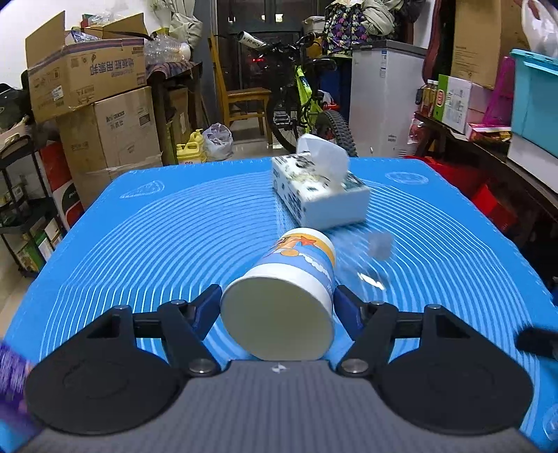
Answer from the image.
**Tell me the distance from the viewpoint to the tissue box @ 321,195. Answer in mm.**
286

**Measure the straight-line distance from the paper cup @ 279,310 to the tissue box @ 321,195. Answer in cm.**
18.6

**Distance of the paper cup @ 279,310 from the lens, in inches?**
4.8

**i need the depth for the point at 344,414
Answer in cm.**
4.2

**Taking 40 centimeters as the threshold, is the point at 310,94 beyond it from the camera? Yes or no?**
Yes.

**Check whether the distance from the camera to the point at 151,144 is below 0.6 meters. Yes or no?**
No.

